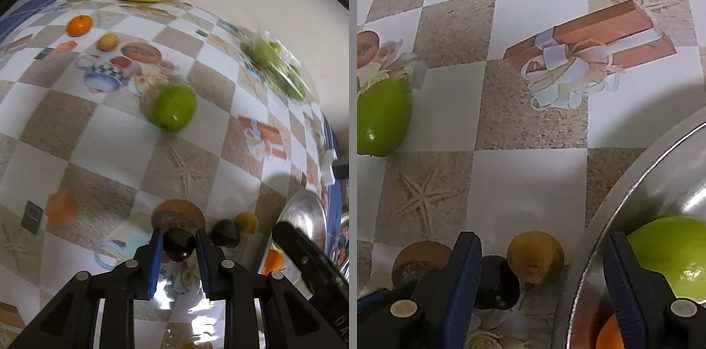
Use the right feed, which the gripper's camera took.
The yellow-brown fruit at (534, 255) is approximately 2.6 cm in width.
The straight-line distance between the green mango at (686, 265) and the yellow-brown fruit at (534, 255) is 6.7 cm.
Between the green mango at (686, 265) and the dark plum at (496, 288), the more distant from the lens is the dark plum.
